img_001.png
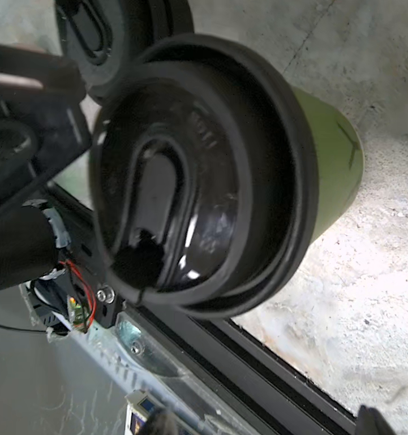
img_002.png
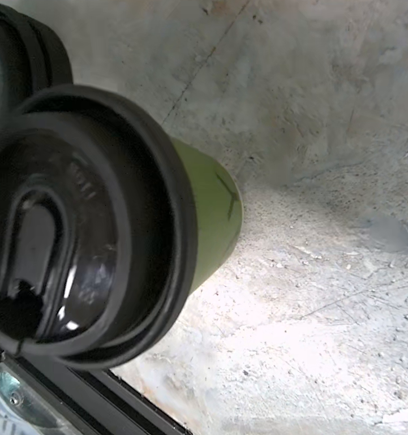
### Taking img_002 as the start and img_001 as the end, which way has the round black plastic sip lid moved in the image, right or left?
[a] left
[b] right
b

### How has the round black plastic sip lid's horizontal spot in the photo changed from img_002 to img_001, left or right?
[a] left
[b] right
b

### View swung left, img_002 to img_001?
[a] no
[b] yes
b

